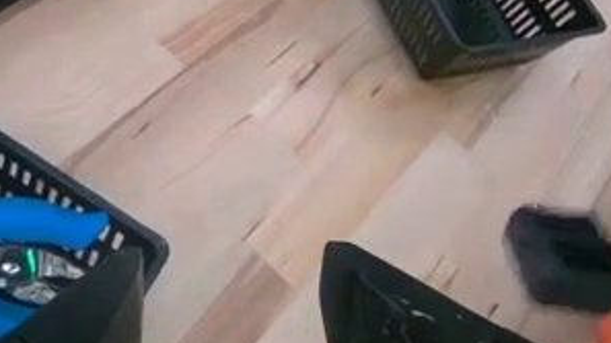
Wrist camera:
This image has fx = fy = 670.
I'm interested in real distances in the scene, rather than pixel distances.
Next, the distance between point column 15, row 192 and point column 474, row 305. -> 0.244 meters.
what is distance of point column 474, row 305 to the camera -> 0.377 meters.
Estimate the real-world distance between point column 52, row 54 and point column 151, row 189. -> 0.098 meters.
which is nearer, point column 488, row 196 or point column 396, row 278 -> Point column 396, row 278.
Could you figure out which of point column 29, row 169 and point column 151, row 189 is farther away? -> Point column 151, row 189.
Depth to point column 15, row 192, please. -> 0.279 meters.
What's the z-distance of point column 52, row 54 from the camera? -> 0.354 meters.
